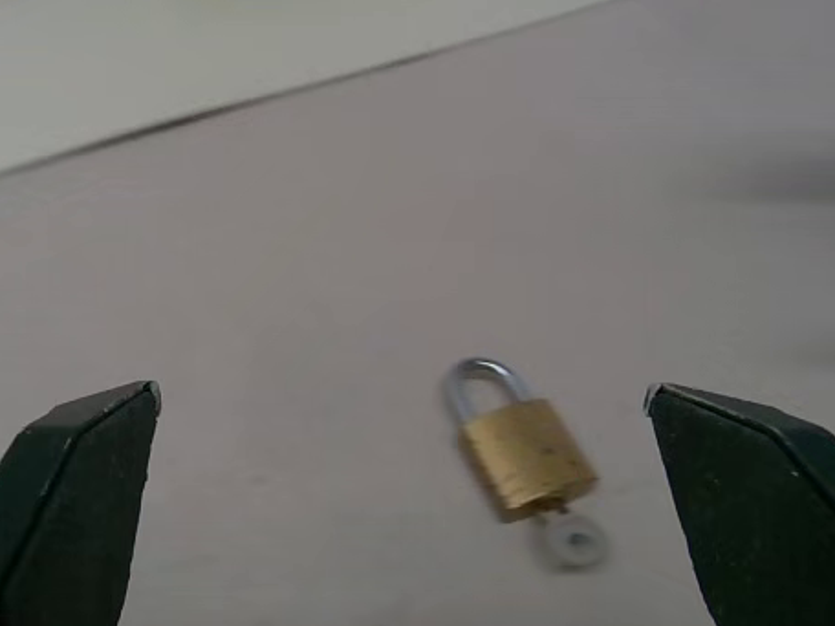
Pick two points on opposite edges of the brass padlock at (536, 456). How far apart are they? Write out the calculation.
True size: about 2.3 cm
Opposite edges: (485, 486), (571, 436)
Size in the image = sqrt((571 - 485)^2 + (486 - 436)^2) = 99 px
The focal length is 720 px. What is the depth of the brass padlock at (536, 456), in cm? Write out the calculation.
Depth = focal length * true size / size in the image = 720 * 2.3 / 99 = 16.7 cm
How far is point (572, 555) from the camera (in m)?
0.146
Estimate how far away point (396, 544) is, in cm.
14.5
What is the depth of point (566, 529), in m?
0.150
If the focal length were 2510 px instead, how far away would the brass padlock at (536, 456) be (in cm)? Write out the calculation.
Depth = focal length * true size / size in the image = 2510 * 2.3 / 99 = 58.3 cm
